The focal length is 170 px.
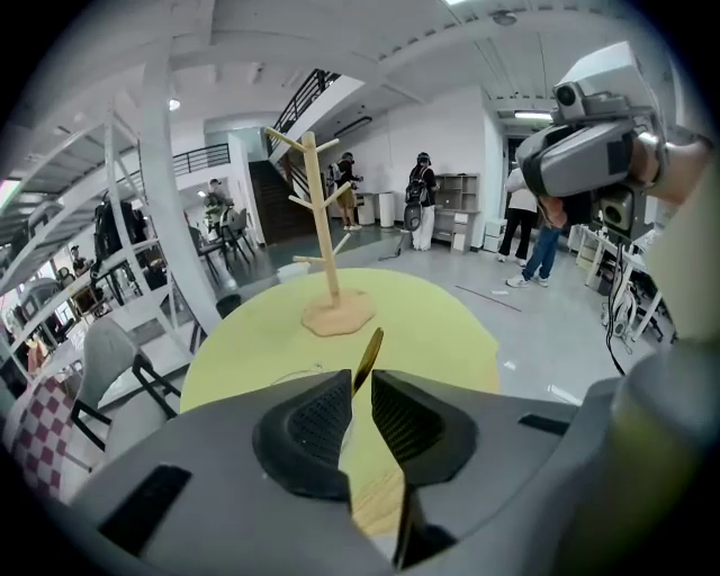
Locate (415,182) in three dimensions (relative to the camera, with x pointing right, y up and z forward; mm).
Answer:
(812, 1553, 2213)

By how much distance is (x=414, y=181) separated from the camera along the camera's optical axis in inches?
87.32

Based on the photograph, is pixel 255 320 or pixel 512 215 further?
pixel 512 215

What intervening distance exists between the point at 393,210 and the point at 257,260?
275.1 centimetres

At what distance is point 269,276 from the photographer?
1725mm

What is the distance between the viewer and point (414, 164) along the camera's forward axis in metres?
2.74

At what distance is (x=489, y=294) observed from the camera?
1558 millimetres

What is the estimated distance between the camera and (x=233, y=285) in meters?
1.63

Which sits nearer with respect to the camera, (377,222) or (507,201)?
(507,201)

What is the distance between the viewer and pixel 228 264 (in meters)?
2.04

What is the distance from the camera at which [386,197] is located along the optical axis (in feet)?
10.38

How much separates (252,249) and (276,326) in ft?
11.17

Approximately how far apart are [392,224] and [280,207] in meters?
2.76

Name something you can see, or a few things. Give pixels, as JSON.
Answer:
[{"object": "spoon", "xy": [369, 351]}]

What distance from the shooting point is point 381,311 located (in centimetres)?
36.7

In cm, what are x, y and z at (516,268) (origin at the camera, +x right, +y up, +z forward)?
(232.7, 28.9, 199.7)

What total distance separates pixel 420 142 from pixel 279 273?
3262 mm
